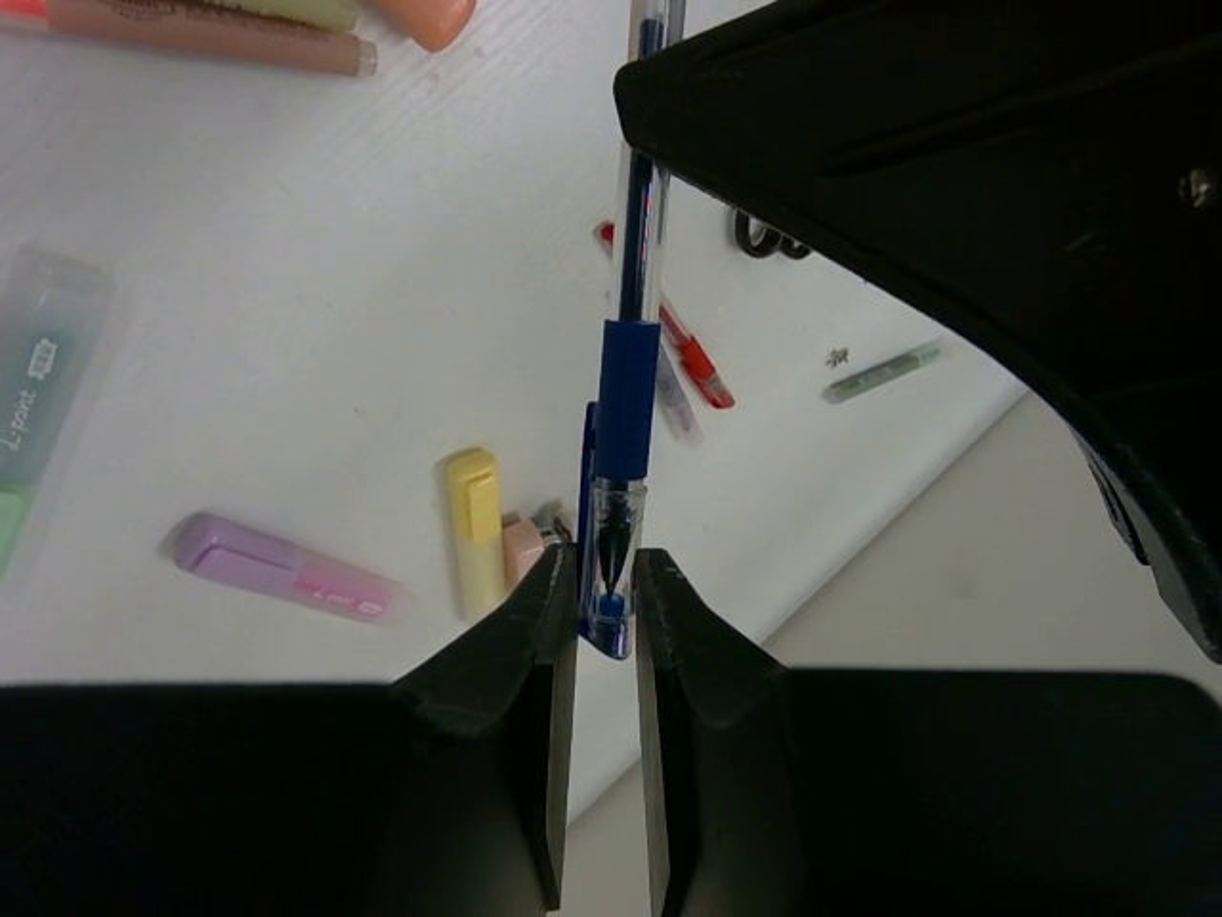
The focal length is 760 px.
[INFO] nearer of the pink highlighter at column 218, row 549 and the red pen: The pink highlighter
[INFO] the green highlighter at column 58, row 297 distance from lens: 0.217 meters
[INFO] the pink highlighter at column 218, row 549 physical width: 0.022 meters
